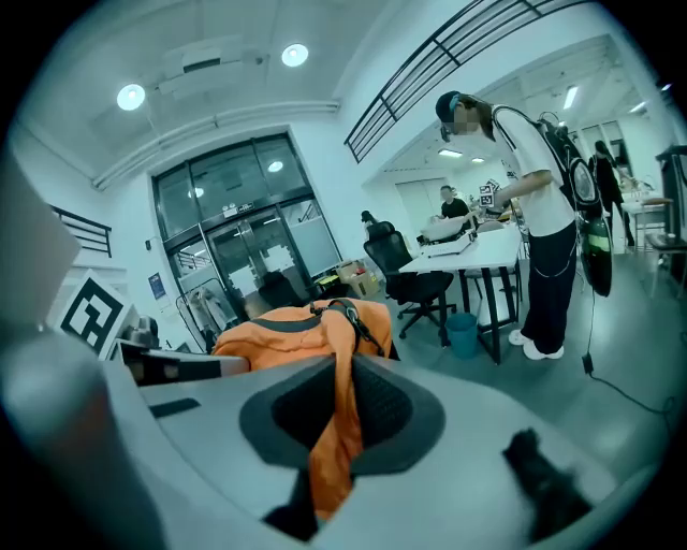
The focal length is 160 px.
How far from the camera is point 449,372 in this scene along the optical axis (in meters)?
0.94

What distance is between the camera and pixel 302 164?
3432 mm

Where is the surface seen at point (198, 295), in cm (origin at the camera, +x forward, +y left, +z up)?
(222.4, 263.2, -35.7)

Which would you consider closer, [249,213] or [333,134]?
[249,213]

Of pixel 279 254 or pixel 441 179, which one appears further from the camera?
pixel 441 179

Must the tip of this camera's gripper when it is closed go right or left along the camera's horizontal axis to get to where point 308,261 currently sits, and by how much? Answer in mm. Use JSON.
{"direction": "left", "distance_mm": 889}

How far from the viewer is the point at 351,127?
127.29 inches

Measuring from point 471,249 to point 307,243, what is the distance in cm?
323.1

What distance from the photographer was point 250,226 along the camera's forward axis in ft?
9.92

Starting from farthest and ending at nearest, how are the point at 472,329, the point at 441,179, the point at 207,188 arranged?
the point at 441,179 → the point at 207,188 → the point at 472,329

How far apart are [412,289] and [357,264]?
195.6cm

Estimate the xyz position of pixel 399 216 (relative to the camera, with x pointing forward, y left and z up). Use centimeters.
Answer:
(424.4, -140.8, 163.5)

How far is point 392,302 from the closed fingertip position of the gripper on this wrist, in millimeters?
2426

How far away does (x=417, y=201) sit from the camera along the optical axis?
469.3 cm

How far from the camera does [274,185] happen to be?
3.26m

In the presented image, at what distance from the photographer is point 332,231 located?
362.9 cm

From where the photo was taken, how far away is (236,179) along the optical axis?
2.90m

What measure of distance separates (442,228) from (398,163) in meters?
3.88

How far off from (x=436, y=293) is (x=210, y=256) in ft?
12.29

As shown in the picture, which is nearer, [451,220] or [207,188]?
[451,220]

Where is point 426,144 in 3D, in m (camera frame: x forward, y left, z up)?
(2.794, -1.705, 2.877)

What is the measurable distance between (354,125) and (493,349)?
4.81 metres

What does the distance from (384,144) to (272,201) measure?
2603mm

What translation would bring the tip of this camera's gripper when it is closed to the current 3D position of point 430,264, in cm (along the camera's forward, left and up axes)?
(83.0, -51.1, 11.9)

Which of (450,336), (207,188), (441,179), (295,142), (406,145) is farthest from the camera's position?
(441,179)

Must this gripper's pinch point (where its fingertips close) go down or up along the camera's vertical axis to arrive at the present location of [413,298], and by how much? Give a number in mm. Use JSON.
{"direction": "down", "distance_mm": 138}

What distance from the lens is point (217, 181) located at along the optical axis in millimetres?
2715
